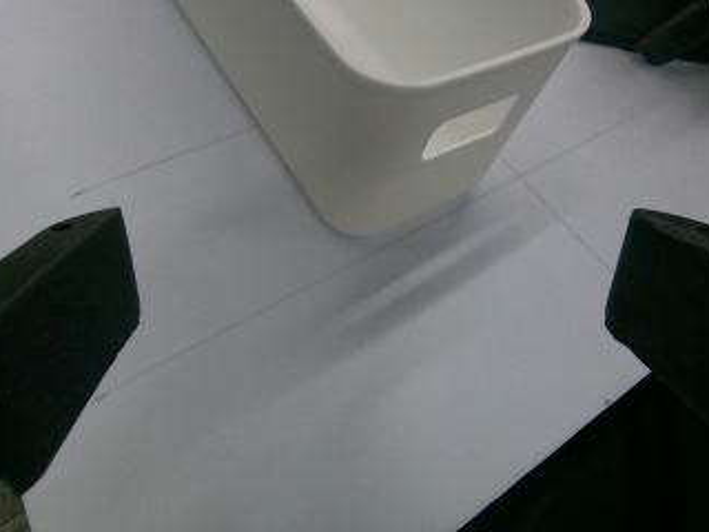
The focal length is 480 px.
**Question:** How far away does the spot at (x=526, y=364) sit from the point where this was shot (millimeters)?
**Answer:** 202 mm

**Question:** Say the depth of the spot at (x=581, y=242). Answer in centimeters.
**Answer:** 23.8 cm

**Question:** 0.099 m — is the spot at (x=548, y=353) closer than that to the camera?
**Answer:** no

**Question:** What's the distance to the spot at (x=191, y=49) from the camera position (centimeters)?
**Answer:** 27.1 cm

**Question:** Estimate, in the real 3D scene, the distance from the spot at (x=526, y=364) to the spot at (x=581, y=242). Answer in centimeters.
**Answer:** 7.5 cm

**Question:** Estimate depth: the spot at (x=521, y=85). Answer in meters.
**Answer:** 0.168 m

